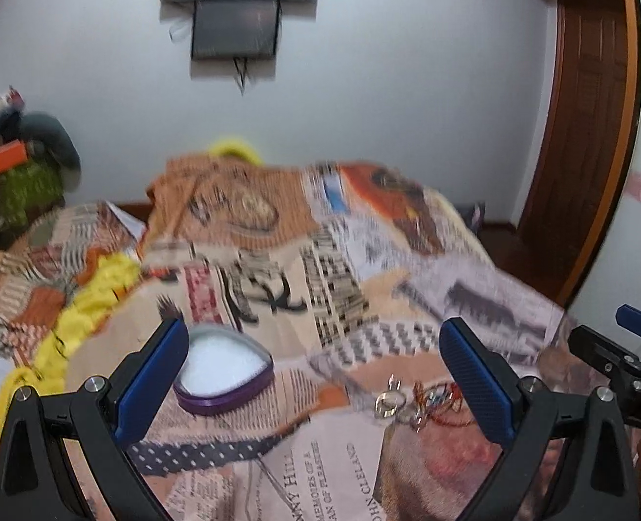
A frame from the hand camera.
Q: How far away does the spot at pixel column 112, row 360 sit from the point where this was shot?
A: Close to 26.7 centimeters.
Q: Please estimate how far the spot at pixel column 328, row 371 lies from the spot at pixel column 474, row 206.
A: Just about 167.1 centimeters.
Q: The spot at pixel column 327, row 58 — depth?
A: That's 122.9 centimeters.
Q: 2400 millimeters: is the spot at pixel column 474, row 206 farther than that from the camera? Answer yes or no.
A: no
